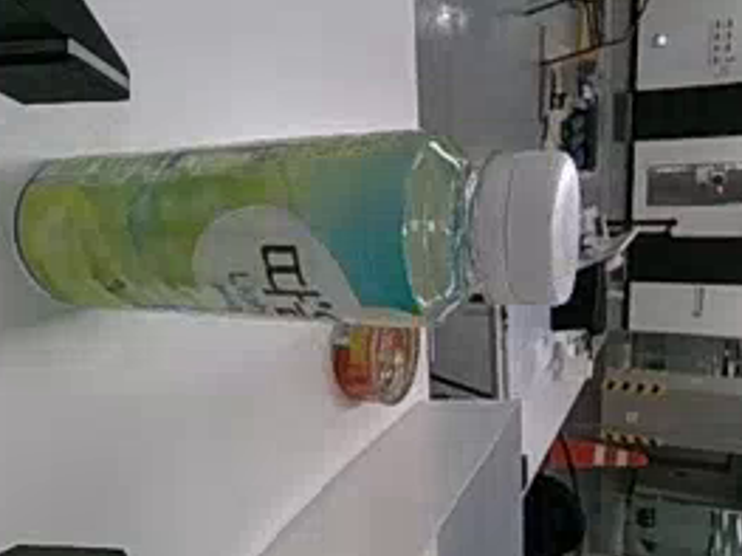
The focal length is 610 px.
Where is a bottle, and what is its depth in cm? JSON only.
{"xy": [359, 227], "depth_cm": 15.3}
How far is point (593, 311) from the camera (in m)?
1.500
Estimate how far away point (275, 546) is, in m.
0.342
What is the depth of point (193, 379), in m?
0.283
